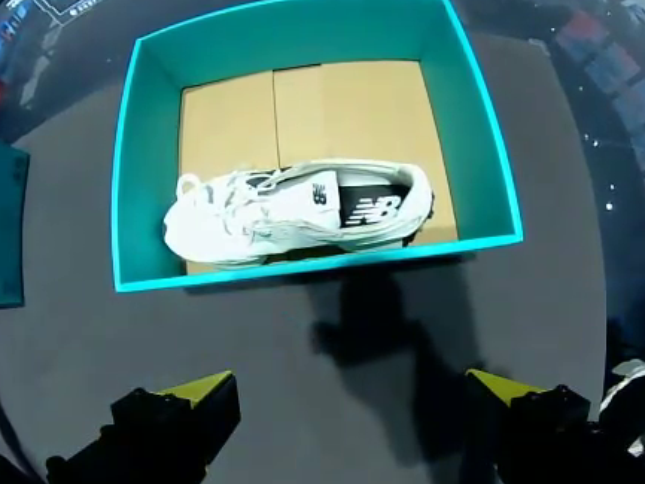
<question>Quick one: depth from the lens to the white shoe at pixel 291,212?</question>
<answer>28.2 cm</answer>
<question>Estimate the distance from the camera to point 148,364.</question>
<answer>37.7 cm</answer>
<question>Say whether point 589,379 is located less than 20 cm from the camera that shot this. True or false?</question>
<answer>False</answer>
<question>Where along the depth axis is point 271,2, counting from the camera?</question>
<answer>27.4 cm</answer>
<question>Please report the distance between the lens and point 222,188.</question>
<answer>31.2 cm</answer>
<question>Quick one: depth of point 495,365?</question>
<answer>35.4 cm</answer>
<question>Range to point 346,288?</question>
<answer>37.5 cm</answer>
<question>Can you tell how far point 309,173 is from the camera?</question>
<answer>29.1 cm</answer>
